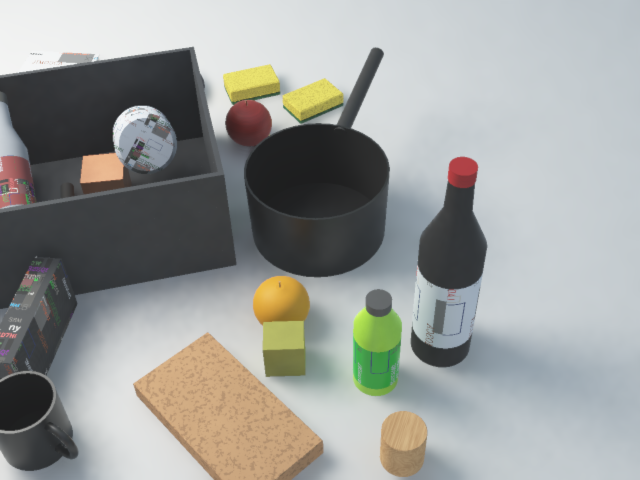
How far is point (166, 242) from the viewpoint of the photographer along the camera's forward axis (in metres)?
1.126

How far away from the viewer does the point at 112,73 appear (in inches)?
49.71

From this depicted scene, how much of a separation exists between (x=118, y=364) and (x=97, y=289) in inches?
5.25

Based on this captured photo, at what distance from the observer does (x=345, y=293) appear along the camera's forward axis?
1148mm

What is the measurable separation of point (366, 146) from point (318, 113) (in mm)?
232

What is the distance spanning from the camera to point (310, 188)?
4.233 feet

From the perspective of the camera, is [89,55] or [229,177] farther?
[89,55]

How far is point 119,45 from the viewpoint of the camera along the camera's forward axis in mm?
1584

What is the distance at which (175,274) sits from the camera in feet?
3.849

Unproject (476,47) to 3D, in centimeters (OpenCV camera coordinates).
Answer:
(28.8, -35.5, 155.4)

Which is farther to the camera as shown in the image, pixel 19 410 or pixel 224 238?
pixel 224 238

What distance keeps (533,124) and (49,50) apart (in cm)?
89.3

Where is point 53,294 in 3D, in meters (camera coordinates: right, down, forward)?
(-0.336, 0.069, 1.064)

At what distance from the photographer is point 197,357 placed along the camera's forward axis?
41.10 inches

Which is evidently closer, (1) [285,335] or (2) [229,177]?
(1) [285,335]

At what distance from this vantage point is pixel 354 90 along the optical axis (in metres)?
1.257

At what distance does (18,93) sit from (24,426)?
510 millimetres
